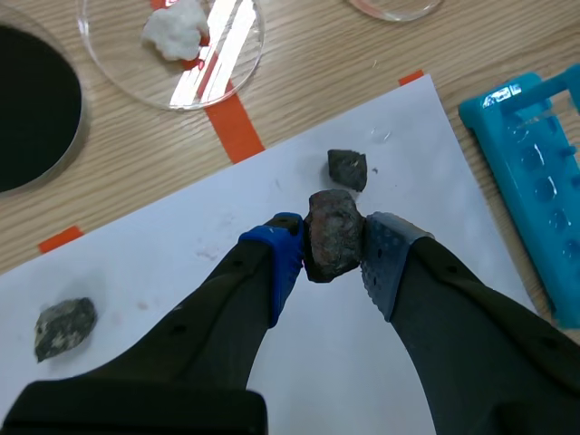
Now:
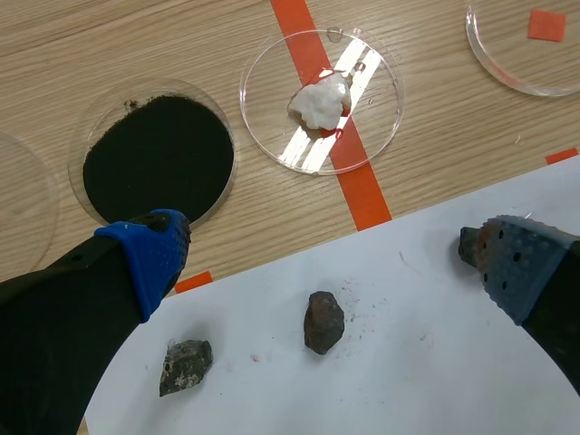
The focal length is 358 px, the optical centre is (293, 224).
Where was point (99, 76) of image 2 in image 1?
out of view
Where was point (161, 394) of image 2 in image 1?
[40, 359]
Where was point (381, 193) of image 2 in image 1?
[251, 124]
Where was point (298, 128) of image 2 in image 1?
[155, 60]
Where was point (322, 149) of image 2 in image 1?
[184, 83]
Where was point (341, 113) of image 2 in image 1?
[199, 41]
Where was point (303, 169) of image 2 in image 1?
[167, 105]
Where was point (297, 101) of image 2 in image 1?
[149, 28]
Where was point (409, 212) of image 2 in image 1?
[281, 141]
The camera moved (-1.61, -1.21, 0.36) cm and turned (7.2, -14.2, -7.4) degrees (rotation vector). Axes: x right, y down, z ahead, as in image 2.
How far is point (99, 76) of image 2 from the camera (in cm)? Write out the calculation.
Match in image 1: out of view, so can't triangulate
Estimated depth ≈ 20.5 cm
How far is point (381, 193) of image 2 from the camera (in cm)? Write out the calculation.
Match in image 1: (251, 124)
Lens distortion: small
Corrected for the turn = (251, 124) rotated by (-7.2, 14.2, 7.4) degrees = (350, 172)
Parallax in x = 350 − 381 = -31 px
Pixels from centre = 350 − 293 = 57 px
Depth = (focal length × move right − pixels from centre × move ahead) ÷ parallax = (358 × (-1.61) − 57 × 0.36) ÷ (-31) = (-576.38 − 20.52) ÷ (-31) = -596.9 ÷ (-31) = 19.3 cm
